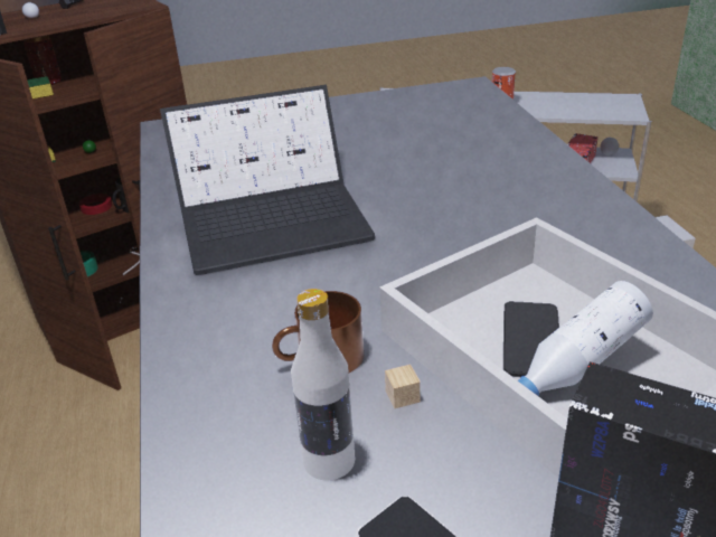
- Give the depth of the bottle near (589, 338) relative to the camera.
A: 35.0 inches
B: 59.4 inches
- A
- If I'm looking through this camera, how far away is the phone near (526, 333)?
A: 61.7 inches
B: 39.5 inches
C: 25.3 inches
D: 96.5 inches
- B
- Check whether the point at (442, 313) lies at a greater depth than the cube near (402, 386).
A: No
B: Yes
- B
